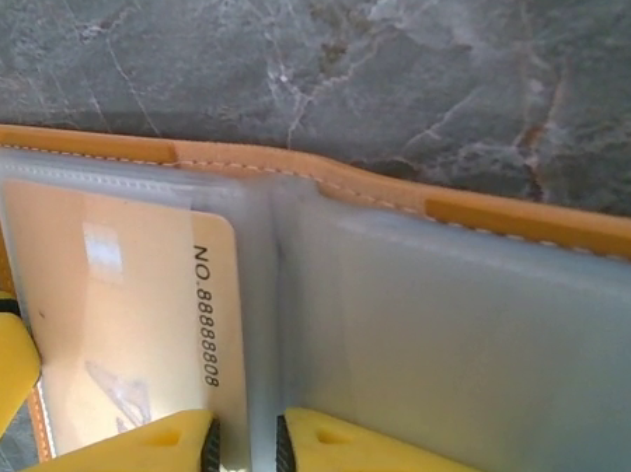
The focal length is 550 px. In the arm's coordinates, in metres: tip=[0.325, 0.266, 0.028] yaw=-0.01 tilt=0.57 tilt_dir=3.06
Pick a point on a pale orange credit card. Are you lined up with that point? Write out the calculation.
Pale orange credit card: at (128, 315)
Spot straight below the gripper: (249, 432)
Offset right in the picture ≈ -0.022 m
Offset up in the picture ≈ 0.018 m
Picture right, in the arm's axes = (cos(yaw), sin(yaw)) = (cos(-0.01), sin(-0.01)) = (1.000, -0.010)
Picture up, in the arm's axes = (-sin(yaw), cos(yaw)) = (0.010, 1.000)
Move = offset right · picture right + offset up · picture up = -0.022 · (1.000, -0.010) + 0.018 · (0.010, 1.000) = (-0.022, 0.018) m
Goal = tip + move = (0.325, 0.266) + (-0.022, 0.018) = (0.303, 0.284) m
Length of the move = √((-0.022)² + 0.018²) = 0.028 m
Lined up (within 0.02 m)? 0.028 ≥ 0.02, so no
